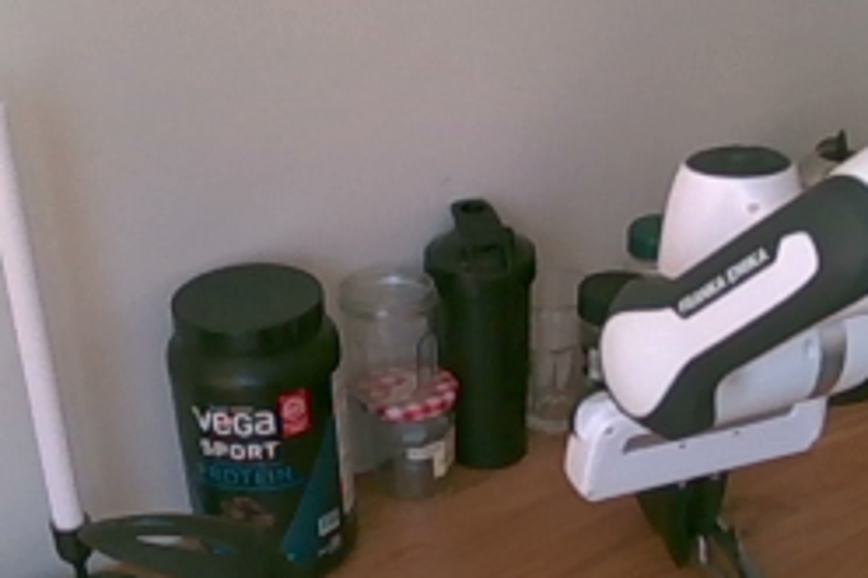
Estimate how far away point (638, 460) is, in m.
0.99
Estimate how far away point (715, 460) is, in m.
1.02
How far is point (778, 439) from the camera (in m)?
1.03
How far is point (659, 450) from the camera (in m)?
0.99
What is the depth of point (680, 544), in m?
1.07
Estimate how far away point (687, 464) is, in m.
1.01
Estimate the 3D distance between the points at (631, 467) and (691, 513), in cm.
8.8
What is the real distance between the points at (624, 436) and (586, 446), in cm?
2.8
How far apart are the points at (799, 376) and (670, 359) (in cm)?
9.1
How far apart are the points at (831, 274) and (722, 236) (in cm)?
21.2
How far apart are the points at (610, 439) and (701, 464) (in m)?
0.09
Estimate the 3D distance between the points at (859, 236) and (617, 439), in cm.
34.4
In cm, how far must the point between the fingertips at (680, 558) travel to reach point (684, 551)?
2.1
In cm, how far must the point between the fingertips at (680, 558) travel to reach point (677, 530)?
4.5
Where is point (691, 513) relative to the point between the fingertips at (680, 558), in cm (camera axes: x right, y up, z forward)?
0.2, 4.0, -4.2
